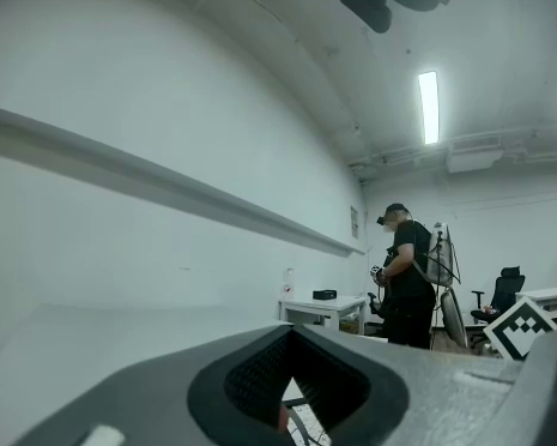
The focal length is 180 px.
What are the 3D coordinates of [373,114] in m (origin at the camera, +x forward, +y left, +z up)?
(2.244, -1.351, 1.605)

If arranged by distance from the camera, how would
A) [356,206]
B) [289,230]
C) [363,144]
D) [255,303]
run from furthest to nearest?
[356,206] → [363,144] → [289,230] → [255,303]

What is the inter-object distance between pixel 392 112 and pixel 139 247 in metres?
3.20

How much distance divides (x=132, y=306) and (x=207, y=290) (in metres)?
0.44

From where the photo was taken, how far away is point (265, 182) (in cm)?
143.4

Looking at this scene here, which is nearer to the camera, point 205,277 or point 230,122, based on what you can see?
point 205,277

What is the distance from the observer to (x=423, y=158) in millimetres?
2774

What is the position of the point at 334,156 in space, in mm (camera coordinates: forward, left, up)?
(2719, -883, 1067)

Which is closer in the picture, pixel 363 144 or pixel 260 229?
pixel 260 229

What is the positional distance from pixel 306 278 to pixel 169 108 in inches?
72.42

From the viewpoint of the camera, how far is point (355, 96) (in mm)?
2045

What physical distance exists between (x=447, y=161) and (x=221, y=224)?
3.77 meters

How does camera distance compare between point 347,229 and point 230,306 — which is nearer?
point 230,306

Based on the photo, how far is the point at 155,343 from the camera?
0.44m

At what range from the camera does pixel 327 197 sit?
2.25 metres

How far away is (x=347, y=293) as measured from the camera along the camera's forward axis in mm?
2630

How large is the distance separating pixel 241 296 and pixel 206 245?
1.469 feet

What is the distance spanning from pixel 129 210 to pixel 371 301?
275.5 cm

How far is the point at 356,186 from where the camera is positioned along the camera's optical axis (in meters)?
3.34

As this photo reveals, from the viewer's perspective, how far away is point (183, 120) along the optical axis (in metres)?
0.97

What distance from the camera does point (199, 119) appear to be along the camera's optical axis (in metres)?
1.06

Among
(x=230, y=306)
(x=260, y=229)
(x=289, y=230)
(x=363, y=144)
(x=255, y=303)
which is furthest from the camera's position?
(x=363, y=144)

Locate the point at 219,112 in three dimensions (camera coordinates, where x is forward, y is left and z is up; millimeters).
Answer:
(1186, 428, 806)
